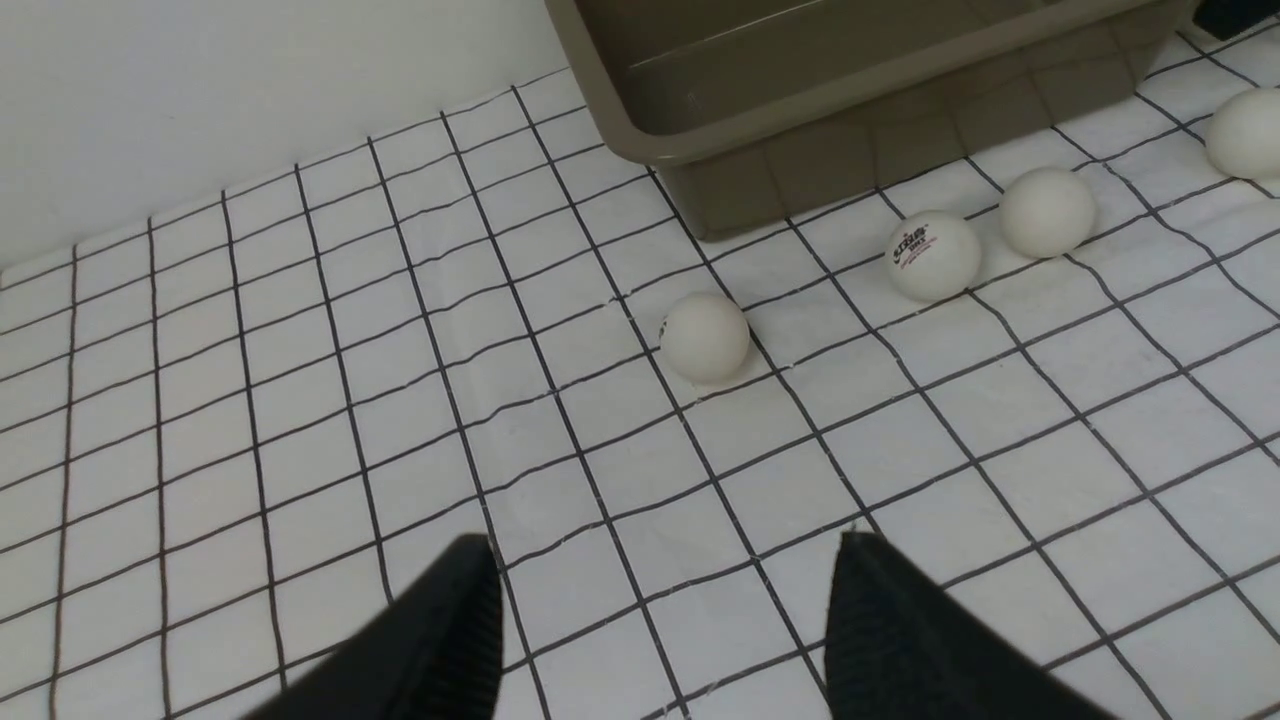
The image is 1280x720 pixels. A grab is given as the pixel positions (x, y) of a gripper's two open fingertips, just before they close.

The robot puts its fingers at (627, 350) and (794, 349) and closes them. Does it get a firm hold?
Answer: Yes

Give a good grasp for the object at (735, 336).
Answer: [[656, 348], [763, 358]]

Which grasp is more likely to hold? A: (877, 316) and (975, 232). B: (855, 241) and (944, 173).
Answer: A

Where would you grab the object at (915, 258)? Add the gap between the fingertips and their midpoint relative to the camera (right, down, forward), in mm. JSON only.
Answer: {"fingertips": [[851, 270], [1012, 275]], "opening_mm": 70, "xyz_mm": [129, -45, 411]}

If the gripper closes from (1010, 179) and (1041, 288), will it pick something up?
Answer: No

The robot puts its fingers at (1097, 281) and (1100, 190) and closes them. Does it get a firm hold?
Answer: No

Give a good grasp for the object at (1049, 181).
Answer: [[1016, 272], [1099, 201]]

